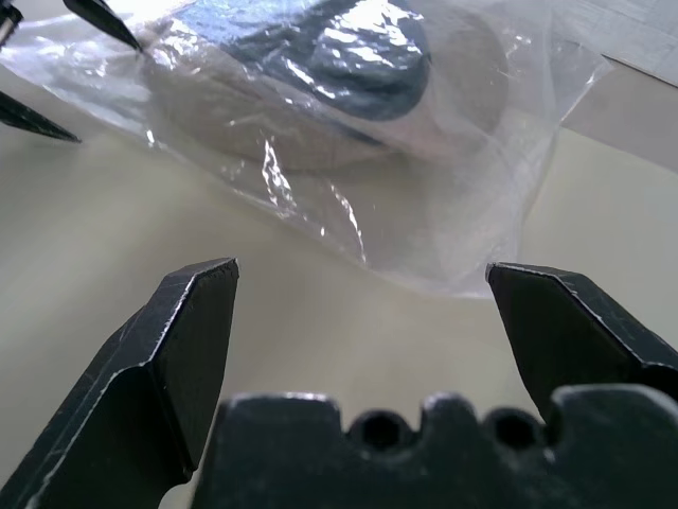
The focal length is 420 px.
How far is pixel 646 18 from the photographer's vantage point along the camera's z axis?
0.280 metres

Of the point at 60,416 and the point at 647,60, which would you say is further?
the point at 647,60

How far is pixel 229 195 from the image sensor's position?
205mm

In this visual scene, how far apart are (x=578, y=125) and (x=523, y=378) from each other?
23.2cm

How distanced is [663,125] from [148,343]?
33.8 centimetres

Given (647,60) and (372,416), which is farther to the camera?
(647,60)

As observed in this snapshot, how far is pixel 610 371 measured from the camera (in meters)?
0.063

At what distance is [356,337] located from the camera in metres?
0.165

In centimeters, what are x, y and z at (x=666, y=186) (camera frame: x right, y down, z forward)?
(19.6, -3.9, 24.2)

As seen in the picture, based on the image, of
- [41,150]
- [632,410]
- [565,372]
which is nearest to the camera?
[632,410]

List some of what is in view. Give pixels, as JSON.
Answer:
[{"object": "cap", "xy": [329, 53]}, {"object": "bag", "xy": [425, 224]}]

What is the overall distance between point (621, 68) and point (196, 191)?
1.014 ft

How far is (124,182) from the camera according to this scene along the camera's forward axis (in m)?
0.213

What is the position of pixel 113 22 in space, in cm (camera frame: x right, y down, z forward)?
(-12.7, -13.4, 24.0)

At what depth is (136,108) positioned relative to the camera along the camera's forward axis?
0.235m

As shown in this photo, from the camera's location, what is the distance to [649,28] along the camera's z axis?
0.925ft

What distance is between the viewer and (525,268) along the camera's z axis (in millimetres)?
87
